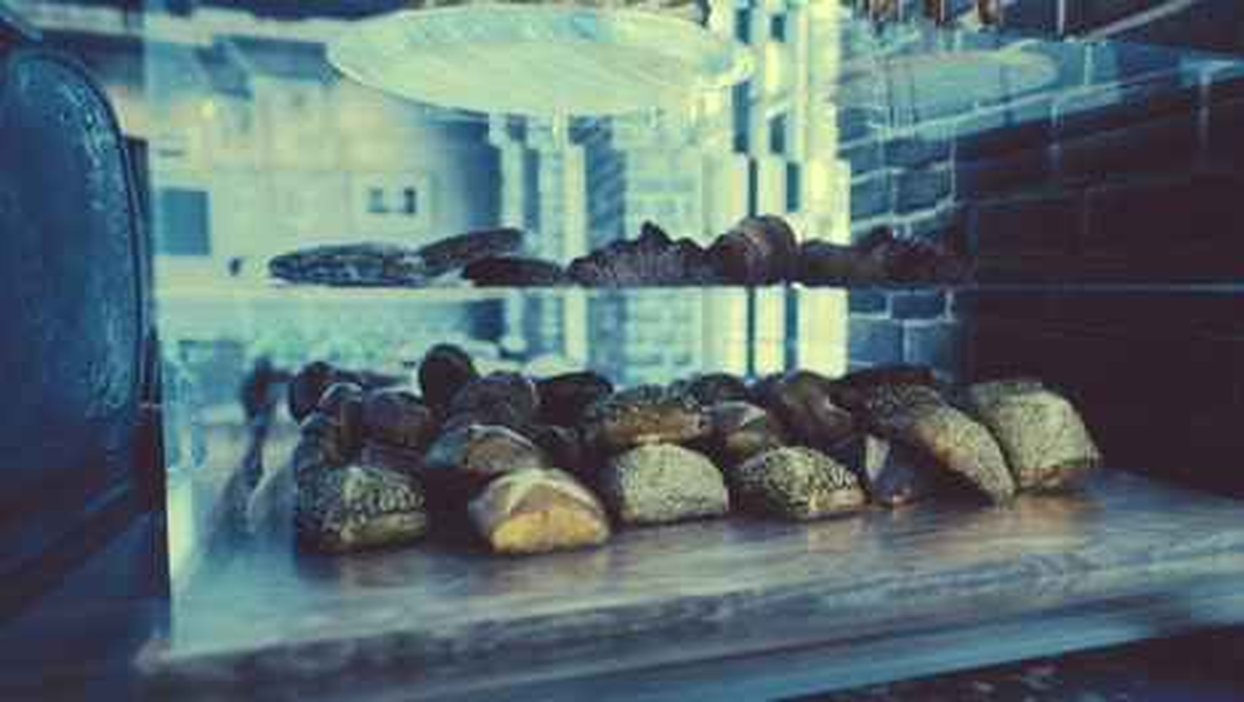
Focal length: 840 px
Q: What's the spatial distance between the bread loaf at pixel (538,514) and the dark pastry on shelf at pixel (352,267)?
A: About 24.3 cm
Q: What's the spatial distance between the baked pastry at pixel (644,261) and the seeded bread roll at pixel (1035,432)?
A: About 34.6 cm
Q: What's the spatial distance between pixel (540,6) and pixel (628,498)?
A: About 33.6 cm
